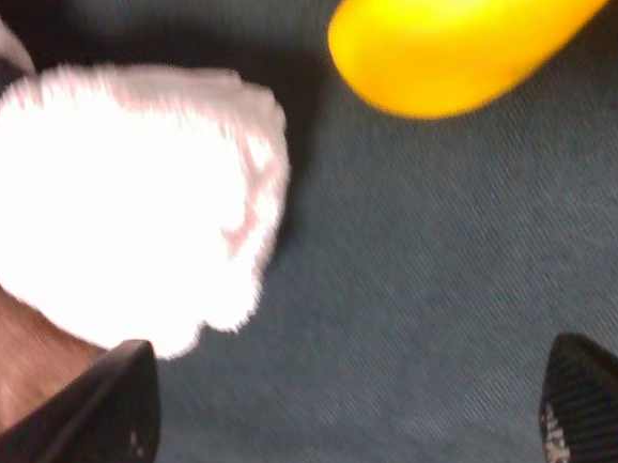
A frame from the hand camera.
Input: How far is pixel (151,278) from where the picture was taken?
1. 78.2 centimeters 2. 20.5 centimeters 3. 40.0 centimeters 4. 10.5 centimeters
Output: 2. 20.5 centimeters
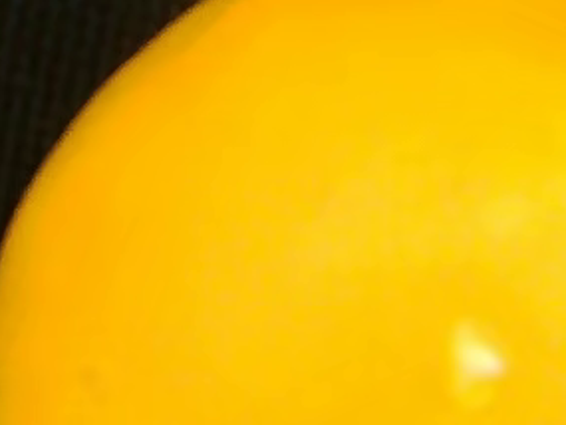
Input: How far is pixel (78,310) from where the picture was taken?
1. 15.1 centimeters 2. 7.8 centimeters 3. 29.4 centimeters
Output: 2. 7.8 centimeters
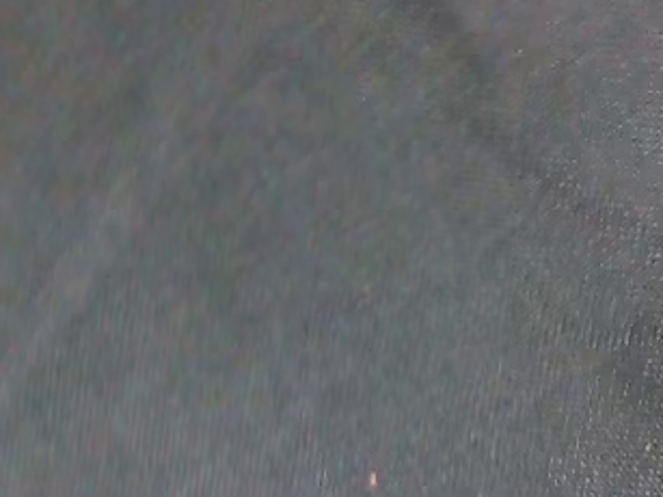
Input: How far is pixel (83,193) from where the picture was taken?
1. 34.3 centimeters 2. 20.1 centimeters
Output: 1. 34.3 centimeters
